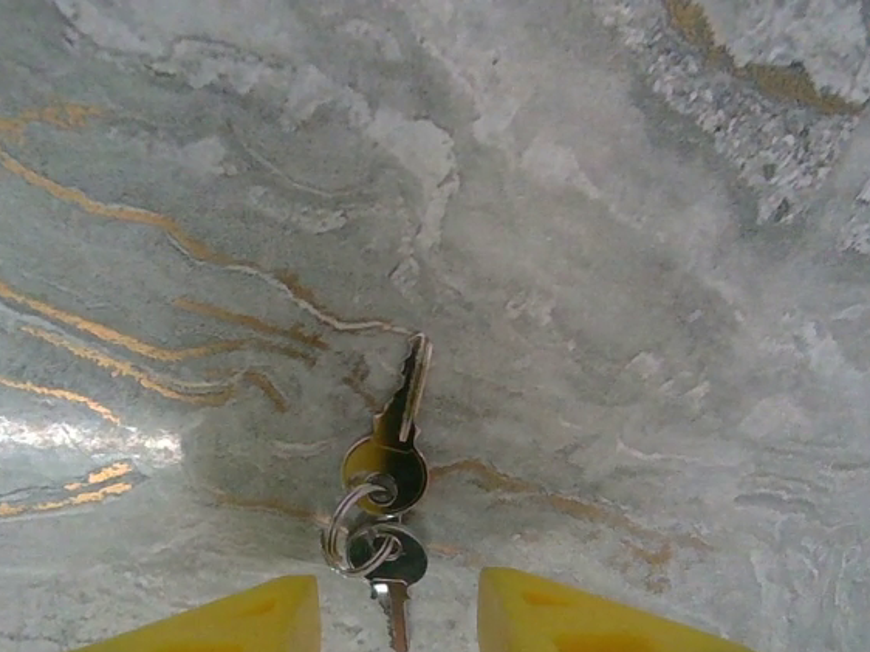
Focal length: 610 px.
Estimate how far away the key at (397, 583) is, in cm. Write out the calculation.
Real size ~ 1.1 cm
Edges: (372, 596), (426, 569)
Apparent size = sqrt((426 - 372)**2 + (596 - 569)**2) = 60 px
Distance from the camera = focal length * real size / apparent size = 610 * 1.1 / 60 = 11.2 cm
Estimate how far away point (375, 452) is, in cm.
9.6
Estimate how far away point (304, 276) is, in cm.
8.5
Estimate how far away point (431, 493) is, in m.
0.100
